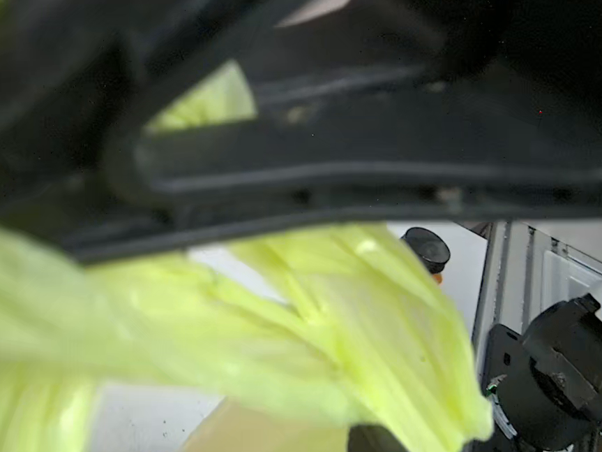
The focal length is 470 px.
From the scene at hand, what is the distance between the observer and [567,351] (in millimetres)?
441

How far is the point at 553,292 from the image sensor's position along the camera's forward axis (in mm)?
693

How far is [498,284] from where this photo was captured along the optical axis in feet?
2.201

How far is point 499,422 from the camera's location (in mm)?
505

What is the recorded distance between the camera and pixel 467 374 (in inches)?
5.29

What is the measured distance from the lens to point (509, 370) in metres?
0.522

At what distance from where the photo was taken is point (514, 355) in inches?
22.61
